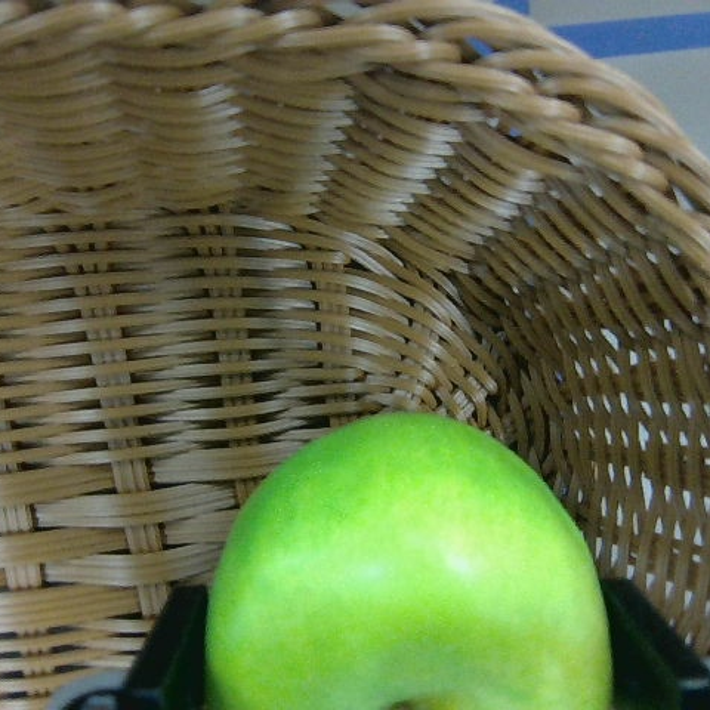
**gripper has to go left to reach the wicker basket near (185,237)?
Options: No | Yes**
Yes

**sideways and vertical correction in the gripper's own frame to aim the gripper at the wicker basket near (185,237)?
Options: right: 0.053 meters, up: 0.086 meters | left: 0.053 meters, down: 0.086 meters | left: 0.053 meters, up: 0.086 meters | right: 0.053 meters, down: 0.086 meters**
left: 0.053 meters, up: 0.086 meters

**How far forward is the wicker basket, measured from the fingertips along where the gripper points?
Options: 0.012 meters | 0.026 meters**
0.026 meters

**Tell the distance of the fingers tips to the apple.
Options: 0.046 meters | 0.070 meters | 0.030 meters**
0.046 meters

